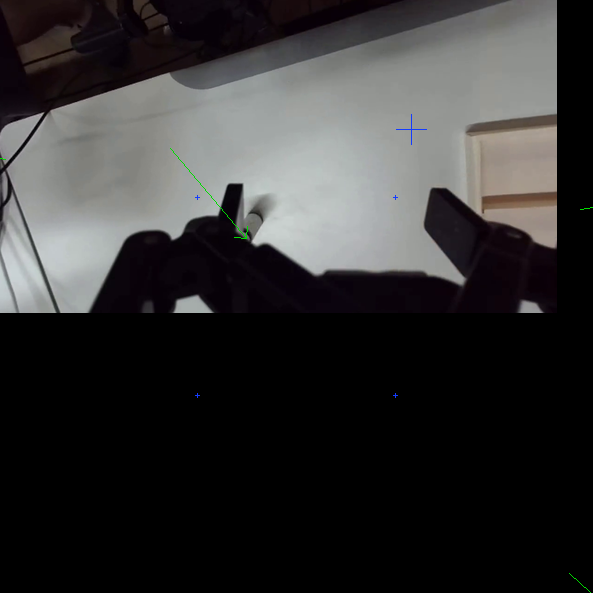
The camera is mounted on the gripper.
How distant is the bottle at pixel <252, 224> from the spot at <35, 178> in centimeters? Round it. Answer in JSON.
{"estimate_cm": 36}

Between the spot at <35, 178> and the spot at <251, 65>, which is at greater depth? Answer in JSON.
{"estimate": "spot at <35, 178>"}

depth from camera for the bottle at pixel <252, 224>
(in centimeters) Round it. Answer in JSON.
{"estimate_cm": 43}

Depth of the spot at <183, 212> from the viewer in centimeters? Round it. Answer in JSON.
{"estimate_cm": 48}

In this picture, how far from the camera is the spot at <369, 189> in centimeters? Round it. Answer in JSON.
{"estimate_cm": 43}

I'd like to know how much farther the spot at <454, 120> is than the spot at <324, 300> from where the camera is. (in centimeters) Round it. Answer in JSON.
{"estimate_cm": 32}

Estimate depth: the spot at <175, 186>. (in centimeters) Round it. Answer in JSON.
{"estimate_cm": 48}

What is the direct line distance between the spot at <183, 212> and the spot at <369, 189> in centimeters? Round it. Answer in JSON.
{"estimate_cm": 26}

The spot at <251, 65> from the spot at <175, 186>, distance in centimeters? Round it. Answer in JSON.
{"estimate_cm": 20}

